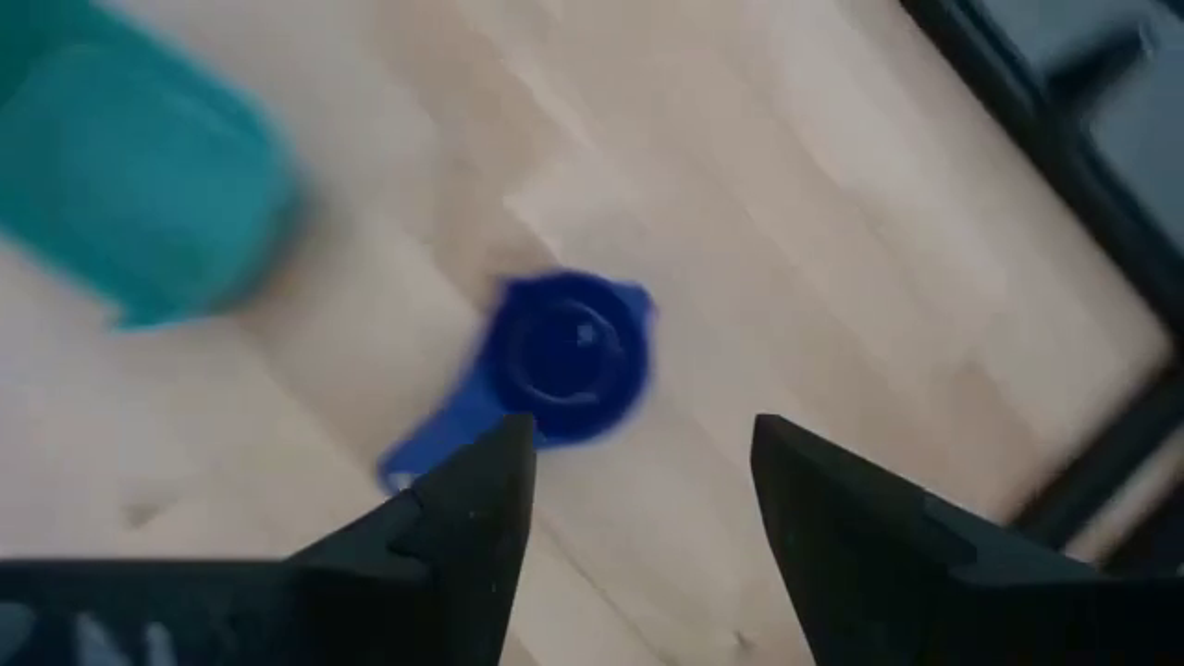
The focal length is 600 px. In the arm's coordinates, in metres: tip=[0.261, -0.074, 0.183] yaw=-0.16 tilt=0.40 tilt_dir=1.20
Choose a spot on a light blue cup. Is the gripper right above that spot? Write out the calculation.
Light blue cup: at (150, 184)
Spot straight below the gripper: (585, 385)
Gap right in the picture ≈ -0.203 m
Gap up in the picture ≈ 0.093 m
Picture right, in the arm's axes = (cos(yaw), sin(yaw)) = (cos(-0.16), sin(-0.16)) = (0.987, -0.159)
Picture up, in the arm's axes = (-sin(yaw), cos(yaw)) = (0.159, 0.987)
Move = gap right × picture right + gap up × picture up = -0.203 × (0.987, -0.159) + 0.093 × (0.159, 0.987) = (-0.186, 0.124) m
Target = tip + move = (0.261, -0.074) + (-0.186, 0.124) = (0.075, 0.050) m
Distance to move = √((-0.186)² + 0.124²) = 0.224 m
Lined up (within 0.02 m)? 0.224 ≥ 0.02, so no
